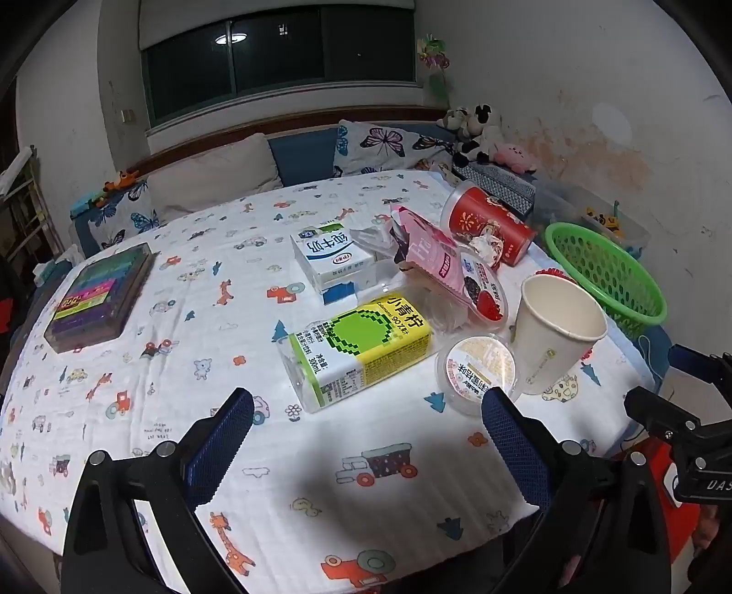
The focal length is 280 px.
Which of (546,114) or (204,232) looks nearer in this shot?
(204,232)

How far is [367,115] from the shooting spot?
1.381m

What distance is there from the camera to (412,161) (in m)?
1.182

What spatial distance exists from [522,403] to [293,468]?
19.0 centimetres

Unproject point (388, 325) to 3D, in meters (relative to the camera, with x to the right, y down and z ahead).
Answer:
(0.017, 0.011, 0.214)

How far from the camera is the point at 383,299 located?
0.784 feet

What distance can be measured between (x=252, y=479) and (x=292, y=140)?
4.422 ft

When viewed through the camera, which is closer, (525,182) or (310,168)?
(525,182)

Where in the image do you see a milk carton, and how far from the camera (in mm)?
(332, 261), 286 mm

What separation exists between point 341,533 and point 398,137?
1.412 metres

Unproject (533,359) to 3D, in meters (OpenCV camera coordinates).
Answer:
(0.126, 0.036, 0.182)

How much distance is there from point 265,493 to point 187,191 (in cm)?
123.0

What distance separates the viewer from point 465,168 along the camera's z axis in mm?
1256

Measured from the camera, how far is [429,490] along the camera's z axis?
0.161 meters

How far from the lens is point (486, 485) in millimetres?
158

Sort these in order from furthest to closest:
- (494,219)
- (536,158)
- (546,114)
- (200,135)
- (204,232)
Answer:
1. (200,135)
2. (536,158)
3. (546,114)
4. (204,232)
5. (494,219)

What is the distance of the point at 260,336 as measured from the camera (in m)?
0.270

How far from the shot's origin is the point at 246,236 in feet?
1.411
